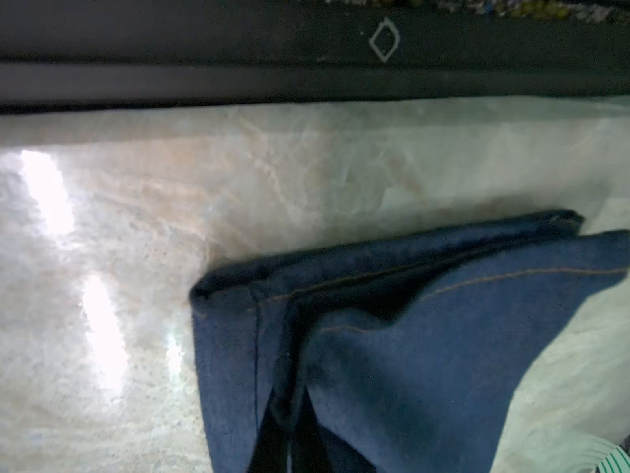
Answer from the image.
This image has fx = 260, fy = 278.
Identify whichever of the point at 4,386 and the point at 525,181 lies farther from the camera.
Options: the point at 4,386 | the point at 525,181
=> the point at 525,181
Guess how far the point at 63,293 is from the lens.
Options: 3.7 centimeters | 6.8 centimeters | 2.0 centimeters
=> 6.8 centimeters
Find the depth of the point at 131,223.
Options: 28.8 centimeters | 6.7 centimeters | 13.9 centimeters
=> 6.7 centimeters
Is the point at 41,295 located more distant from the camera compared to the point at 491,306?
Options: Yes | No
=> No
what is distance of the point at 294,192 to the camera
Options: 4.8 centimeters | 8.0 centimeters
=> 8.0 centimeters
Please compute the straight-line distance between the point at 491,306 and the point at 525,181.
Options: 5.1 centimeters | 10.5 centimeters
=> 5.1 centimeters
What distance separates the point at 41,295 from the point at 131,223?
Options: 7.1 centimeters | 3.3 centimeters
=> 3.3 centimeters
